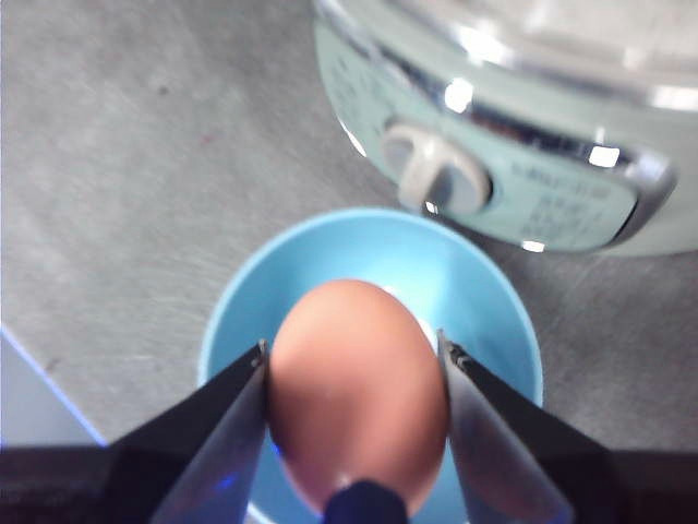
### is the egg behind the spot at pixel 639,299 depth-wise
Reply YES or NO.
NO

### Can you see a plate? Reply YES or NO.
YES

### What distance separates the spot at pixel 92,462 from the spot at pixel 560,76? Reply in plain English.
The segment joining the spot at pixel 92,462 and the spot at pixel 560,76 has a length of 114 mm.

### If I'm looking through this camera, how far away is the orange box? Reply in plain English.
No orange box in view, so I can't say.

